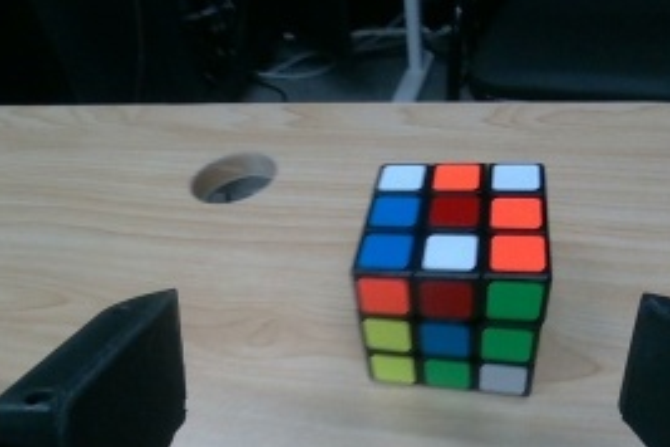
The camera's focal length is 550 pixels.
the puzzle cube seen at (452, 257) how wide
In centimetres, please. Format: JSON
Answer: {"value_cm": 5.3}
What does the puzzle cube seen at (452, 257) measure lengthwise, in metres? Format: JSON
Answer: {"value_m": 0.075}
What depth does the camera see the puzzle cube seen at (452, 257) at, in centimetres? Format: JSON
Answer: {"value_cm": 15.5}
